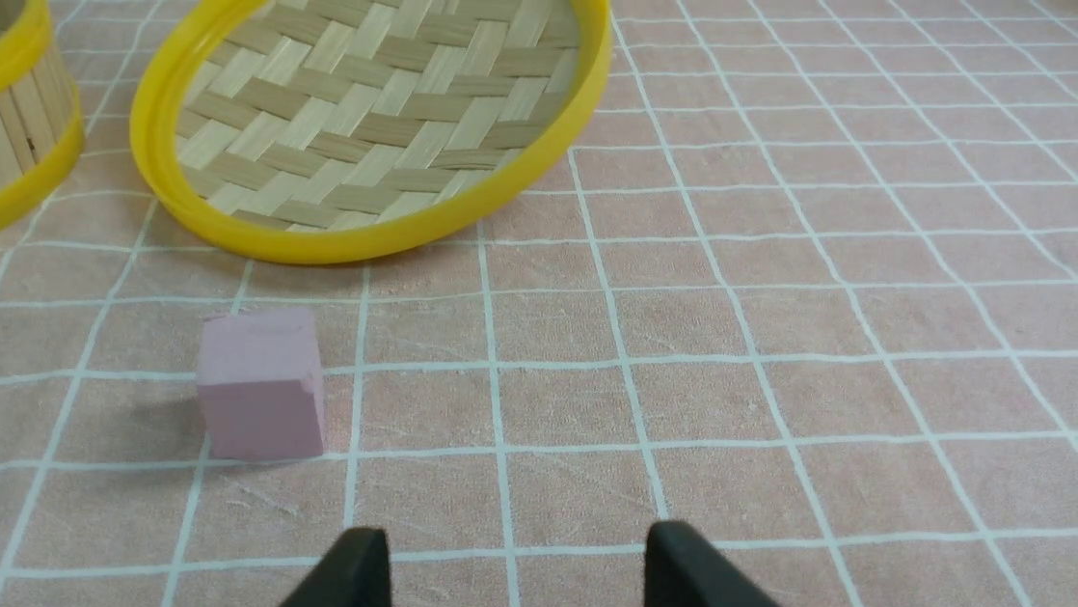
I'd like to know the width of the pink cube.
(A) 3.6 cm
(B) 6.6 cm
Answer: A
